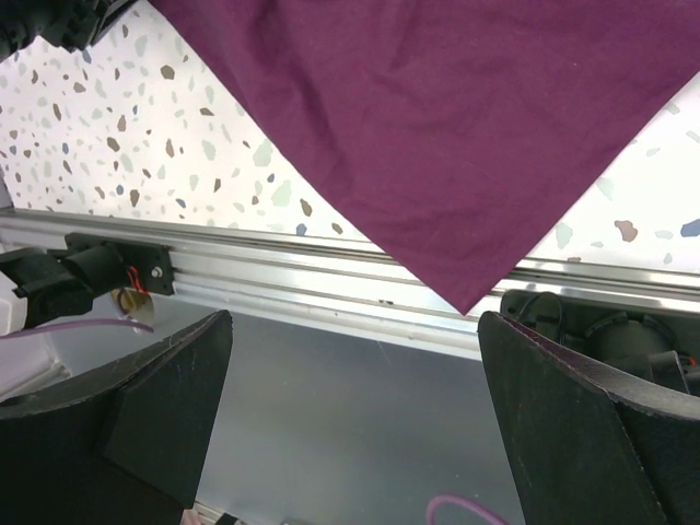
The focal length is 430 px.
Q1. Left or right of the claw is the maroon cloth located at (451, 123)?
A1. right

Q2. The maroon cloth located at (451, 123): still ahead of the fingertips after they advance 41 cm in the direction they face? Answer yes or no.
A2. no

